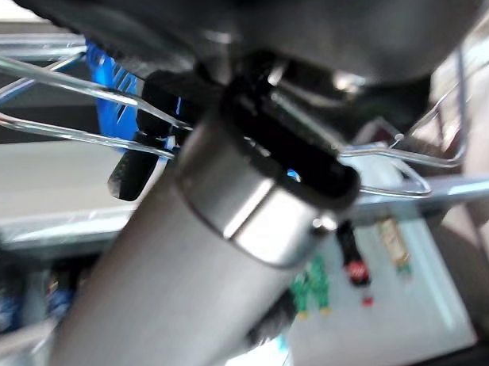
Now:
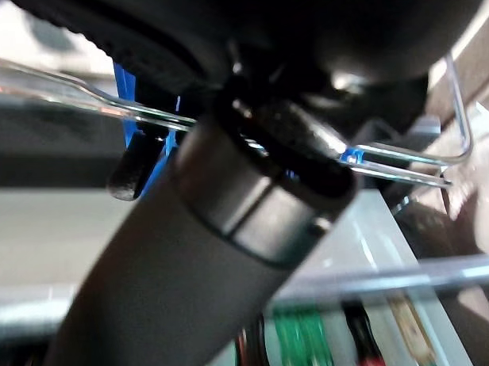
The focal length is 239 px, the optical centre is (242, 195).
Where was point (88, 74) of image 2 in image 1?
hidden
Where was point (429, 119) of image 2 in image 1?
hidden
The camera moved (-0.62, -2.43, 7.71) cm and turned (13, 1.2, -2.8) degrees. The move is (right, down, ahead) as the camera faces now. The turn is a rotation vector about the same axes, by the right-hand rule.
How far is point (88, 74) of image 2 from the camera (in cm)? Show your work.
Match in image 1: hidden, so can't triangulate
Depth by eye ≈ 57.8 cm
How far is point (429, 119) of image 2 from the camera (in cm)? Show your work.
Match in image 1: hidden, so can't triangulate
Depth by eye ≈ 73.1 cm
